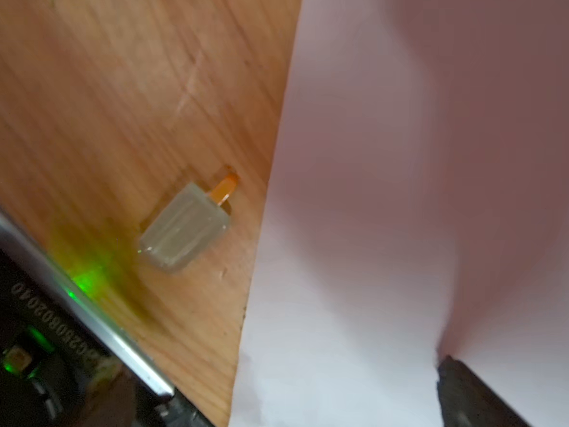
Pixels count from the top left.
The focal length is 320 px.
Tell me the distance from the camera to the spot at (x=47, y=142). Tell me briefly.
Roughly 3.2 in.
What is the depth value of the spot at (x=188, y=30)? Tell me briefly.
Roughly 2.6 in.
Is the camera more than 1.3 in away from the spot at (x=525, y=80)?
yes
Which is at less depth: the spot at (x=117, y=387) or the spot at (x=346, y=2)? Tell me briefly.
Should be the spot at (x=346, y=2).
